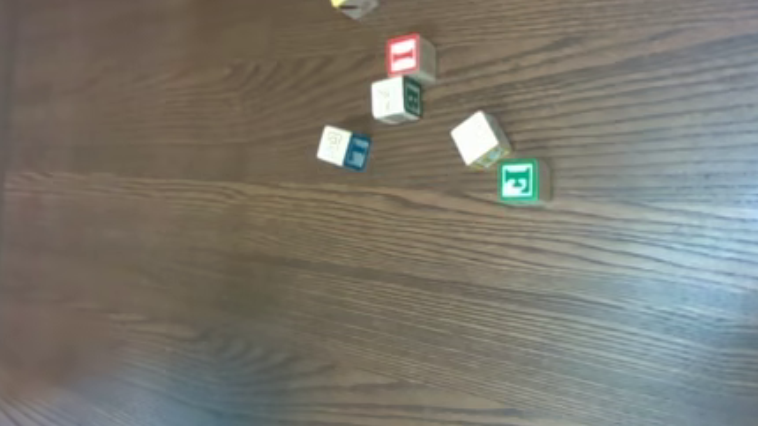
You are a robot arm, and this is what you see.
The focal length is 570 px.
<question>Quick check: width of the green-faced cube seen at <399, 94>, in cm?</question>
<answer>The real-world width of the green-faced cube seen at <399, 94> is close to 4.0 cm.</answer>
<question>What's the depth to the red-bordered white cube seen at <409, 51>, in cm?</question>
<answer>Measured from the camera, the red-bordered white cube seen at <409, 51> is 45.3 cm away.</answer>
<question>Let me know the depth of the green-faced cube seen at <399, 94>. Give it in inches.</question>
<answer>The range from the camera to the green-faced cube seen at <399, 94> is 18.0 in.</answer>
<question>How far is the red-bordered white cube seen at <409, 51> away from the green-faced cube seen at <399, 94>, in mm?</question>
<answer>The direct distance between the red-bordered white cube seen at <409, 51> and the green-faced cube seen at <399, 94> works out to 34 mm.</answer>
